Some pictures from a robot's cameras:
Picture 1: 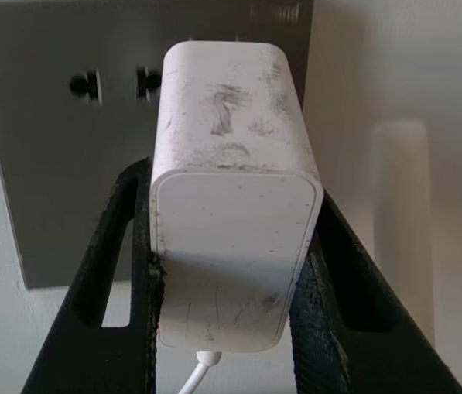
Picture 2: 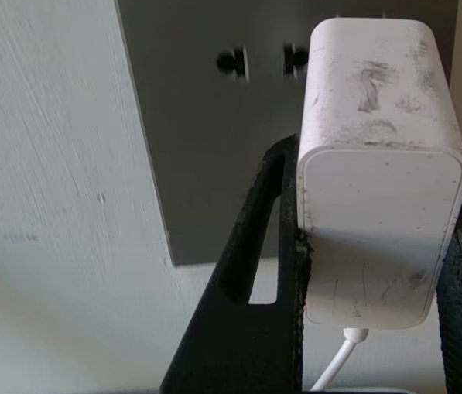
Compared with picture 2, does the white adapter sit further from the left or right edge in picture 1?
Right

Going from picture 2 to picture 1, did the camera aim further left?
No

